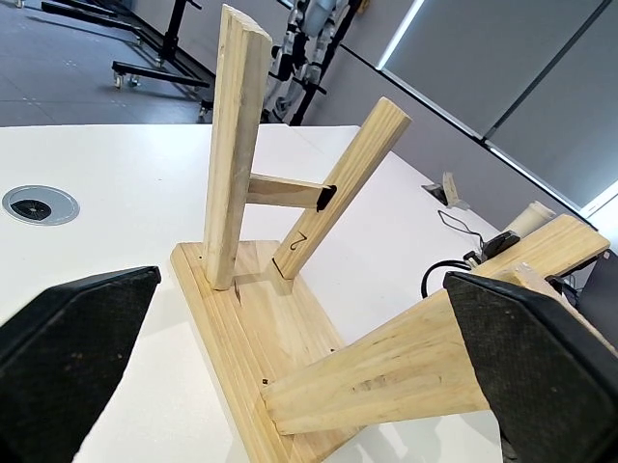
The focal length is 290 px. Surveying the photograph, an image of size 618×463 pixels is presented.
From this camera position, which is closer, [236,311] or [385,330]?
[385,330]

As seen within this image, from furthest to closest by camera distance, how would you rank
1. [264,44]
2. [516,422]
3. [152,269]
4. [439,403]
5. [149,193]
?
[149,193] > [264,44] > [439,403] > [152,269] > [516,422]

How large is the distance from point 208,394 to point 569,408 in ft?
0.796

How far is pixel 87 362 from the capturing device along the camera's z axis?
0.221 feet

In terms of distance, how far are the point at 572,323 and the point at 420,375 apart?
7.7 centimetres

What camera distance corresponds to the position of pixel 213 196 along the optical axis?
9.14 inches

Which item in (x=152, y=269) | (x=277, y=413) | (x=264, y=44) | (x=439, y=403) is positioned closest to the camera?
(x=152, y=269)

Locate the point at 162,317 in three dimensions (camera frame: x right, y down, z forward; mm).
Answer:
(-133, 59, 267)

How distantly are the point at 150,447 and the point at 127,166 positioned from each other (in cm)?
33.6

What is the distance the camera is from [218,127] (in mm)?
200

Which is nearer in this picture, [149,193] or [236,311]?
[236,311]

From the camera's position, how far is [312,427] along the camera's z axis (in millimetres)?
187

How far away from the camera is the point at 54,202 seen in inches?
11.63

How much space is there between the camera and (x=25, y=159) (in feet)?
1.027

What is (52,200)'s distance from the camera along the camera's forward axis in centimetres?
29.7

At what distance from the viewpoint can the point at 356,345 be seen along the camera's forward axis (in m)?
0.156

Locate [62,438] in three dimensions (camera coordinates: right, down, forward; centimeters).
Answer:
(-5.1, 3.9, 6.0)

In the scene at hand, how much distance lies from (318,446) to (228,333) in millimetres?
115

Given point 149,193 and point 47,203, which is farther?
point 149,193

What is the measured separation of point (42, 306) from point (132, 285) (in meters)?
0.023

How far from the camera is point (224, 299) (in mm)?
284

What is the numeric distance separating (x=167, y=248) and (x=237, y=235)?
4.91 inches

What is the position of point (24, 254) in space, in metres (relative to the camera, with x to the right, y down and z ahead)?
(-0.241, 0.001, 0.247)
